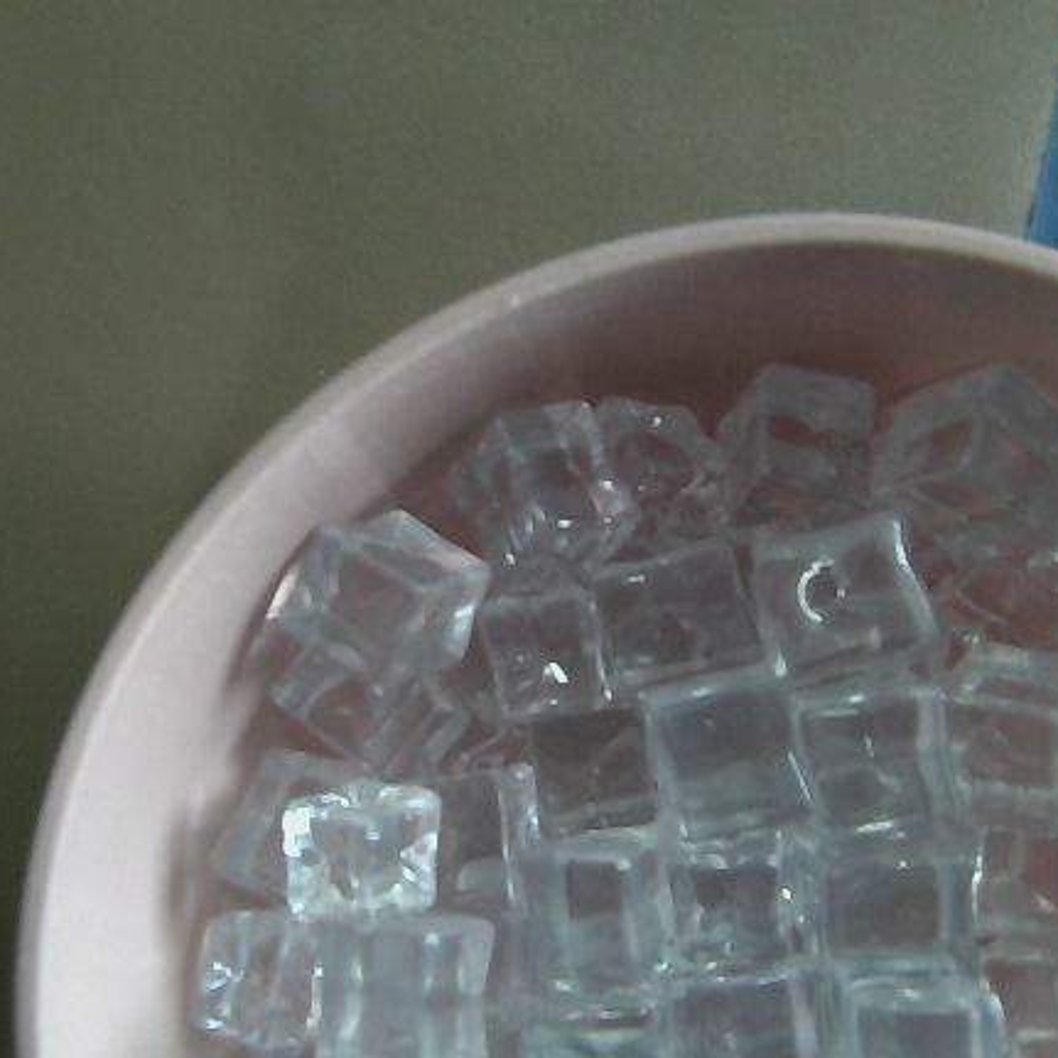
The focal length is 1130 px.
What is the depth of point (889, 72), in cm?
23.7
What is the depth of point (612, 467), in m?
0.19
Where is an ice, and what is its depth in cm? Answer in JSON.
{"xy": [398, 1032], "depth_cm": 17.8}
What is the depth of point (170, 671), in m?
0.15
